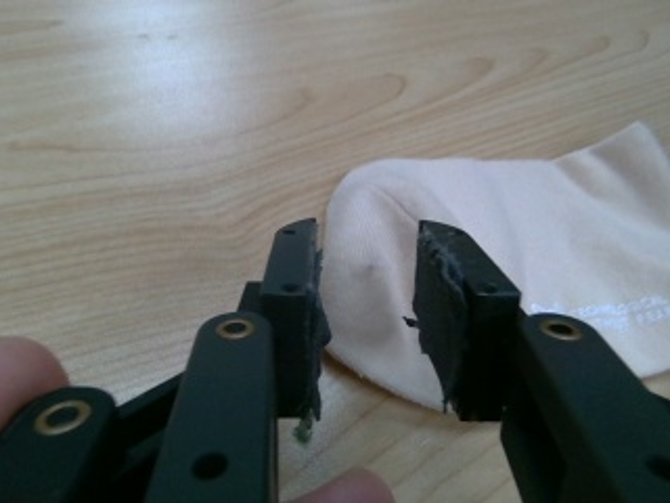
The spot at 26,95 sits 0.138 metres from the camera.
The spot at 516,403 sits 0.069 metres from the camera.
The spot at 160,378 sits 0.101 metres from the camera.
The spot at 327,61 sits 0.181 metres from the camera.
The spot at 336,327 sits 0.104 metres from the camera.
